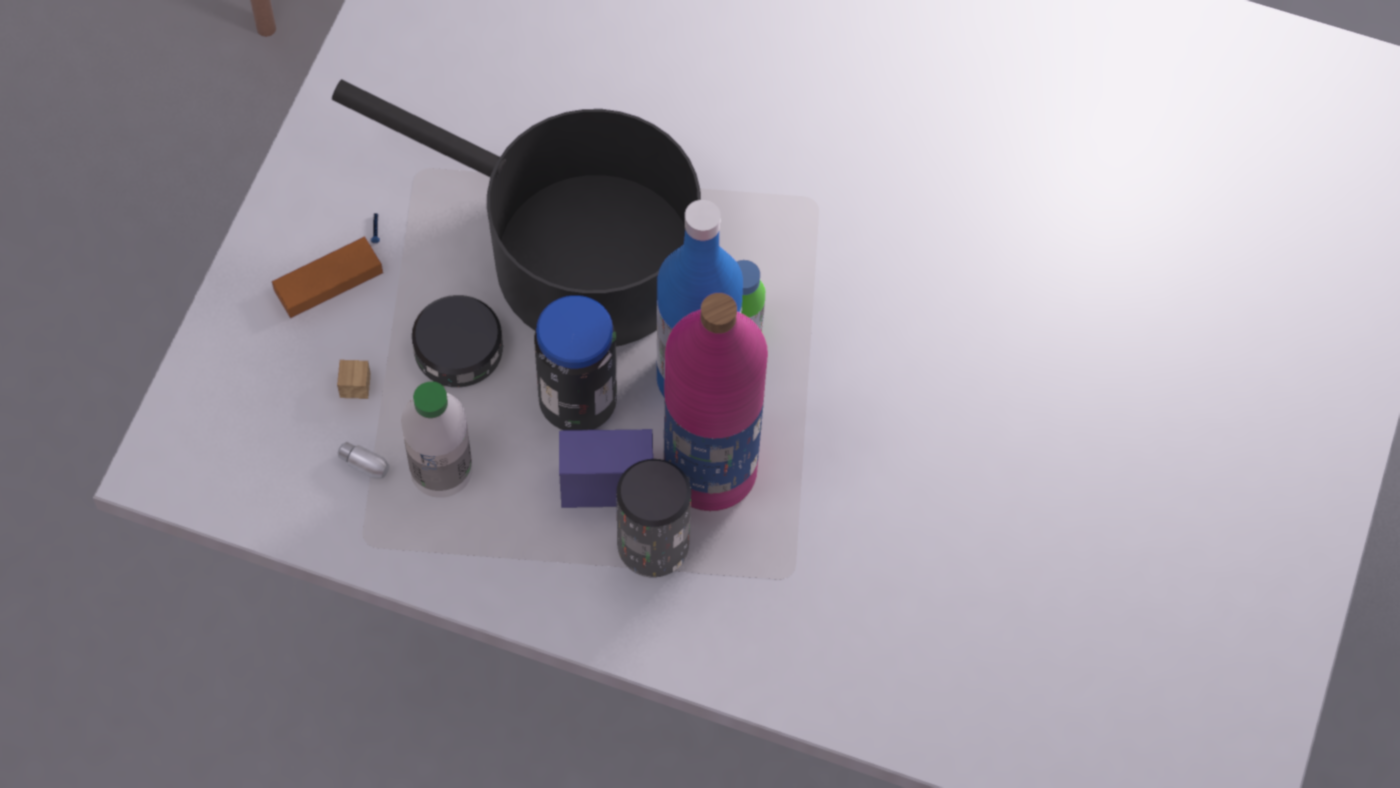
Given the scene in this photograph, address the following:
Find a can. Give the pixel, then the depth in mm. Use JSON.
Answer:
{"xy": [653, 517], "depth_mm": 2361}

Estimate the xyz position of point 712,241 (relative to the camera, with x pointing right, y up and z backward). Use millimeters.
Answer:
(11, 130, -2309)

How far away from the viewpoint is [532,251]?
8.576 ft

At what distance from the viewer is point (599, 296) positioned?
2475 millimetres

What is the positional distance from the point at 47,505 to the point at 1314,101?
1.71 metres

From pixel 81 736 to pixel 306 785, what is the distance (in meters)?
0.29

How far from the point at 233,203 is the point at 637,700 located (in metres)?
0.91

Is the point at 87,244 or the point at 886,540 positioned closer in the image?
the point at 886,540

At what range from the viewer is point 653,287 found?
2495mm

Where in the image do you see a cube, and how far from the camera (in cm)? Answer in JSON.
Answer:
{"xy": [354, 379], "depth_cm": 252.3}

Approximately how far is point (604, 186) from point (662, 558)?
42.0 cm

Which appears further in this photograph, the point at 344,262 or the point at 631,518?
the point at 344,262

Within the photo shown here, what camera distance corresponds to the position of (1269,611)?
8.085ft

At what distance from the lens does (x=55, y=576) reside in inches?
135.83

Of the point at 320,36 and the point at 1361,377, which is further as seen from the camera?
the point at 320,36

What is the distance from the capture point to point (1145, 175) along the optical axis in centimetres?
267.2

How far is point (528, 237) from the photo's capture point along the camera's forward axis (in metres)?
2.62

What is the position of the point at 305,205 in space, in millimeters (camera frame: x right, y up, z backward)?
(-385, 184, -2637)

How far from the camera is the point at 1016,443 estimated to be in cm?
253.6
